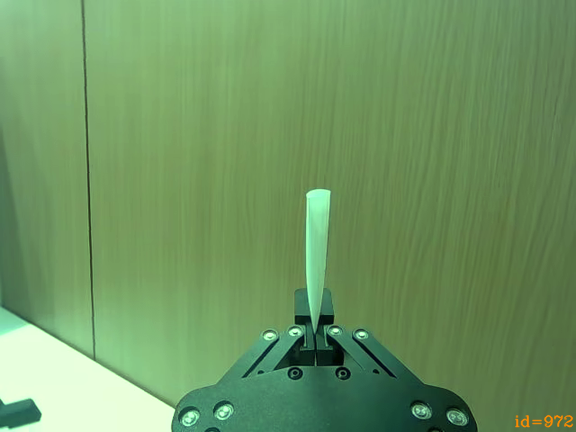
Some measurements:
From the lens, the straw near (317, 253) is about 0.14 meters away.
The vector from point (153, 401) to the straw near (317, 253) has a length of 0.55 meters.
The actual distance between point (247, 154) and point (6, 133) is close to 0.59 meters.
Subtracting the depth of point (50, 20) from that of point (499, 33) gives -0.29 meters.
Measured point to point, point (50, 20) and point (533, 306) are 0.77 meters apart.
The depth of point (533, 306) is 0.30 meters.
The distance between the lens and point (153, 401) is 0.56 meters.
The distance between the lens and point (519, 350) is 0.31 meters.
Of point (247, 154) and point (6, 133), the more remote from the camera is point (6, 133).
